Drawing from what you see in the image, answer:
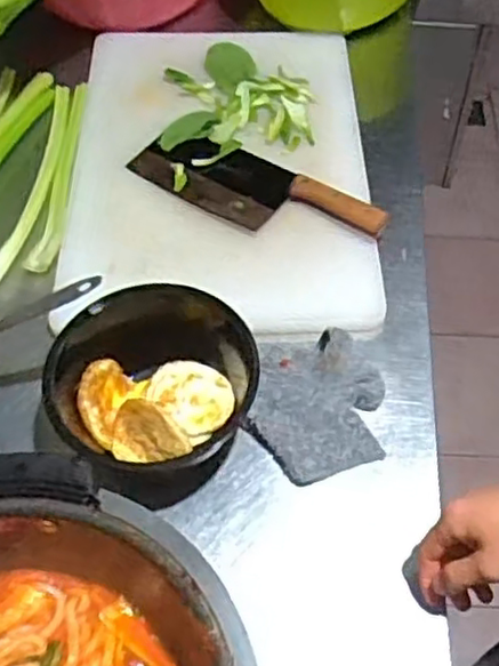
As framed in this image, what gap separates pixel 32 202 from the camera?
2.797ft

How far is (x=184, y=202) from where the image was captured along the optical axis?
820 millimetres

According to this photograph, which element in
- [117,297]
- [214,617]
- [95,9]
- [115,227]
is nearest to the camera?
[214,617]

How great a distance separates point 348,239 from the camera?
2.564 ft

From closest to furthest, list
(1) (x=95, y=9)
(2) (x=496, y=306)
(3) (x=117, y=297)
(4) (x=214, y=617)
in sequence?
1. (4) (x=214, y=617)
2. (3) (x=117, y=297)
3. (1) (x=95, y=9)
4. (2) (x=496, y=306)

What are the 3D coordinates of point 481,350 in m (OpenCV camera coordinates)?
(0.573, 0.040, 1.791)

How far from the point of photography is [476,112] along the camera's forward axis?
232.7 cm

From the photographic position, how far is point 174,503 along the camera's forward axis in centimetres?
65.2

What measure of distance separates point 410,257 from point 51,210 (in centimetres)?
40.0

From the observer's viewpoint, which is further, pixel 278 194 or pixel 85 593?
pixel 278 194

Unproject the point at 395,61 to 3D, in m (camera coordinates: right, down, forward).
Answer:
(0.261, -0.485, 1.290)

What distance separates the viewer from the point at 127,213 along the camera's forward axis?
0.814 m

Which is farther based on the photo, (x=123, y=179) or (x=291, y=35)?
(x=291, y=35)

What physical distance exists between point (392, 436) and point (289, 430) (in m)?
0.099

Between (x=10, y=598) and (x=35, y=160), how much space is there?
1.877 ft

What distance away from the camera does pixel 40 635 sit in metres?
0.491

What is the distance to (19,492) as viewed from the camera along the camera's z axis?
18.61 inches

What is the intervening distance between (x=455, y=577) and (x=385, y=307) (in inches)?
11.88

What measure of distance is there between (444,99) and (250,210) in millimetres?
743

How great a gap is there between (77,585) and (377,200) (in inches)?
20.44

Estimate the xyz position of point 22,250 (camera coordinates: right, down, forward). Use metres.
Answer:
(-0.232, -0.087, 0.794)

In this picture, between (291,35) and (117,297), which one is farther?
(291,35)

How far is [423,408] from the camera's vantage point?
27.36 inches
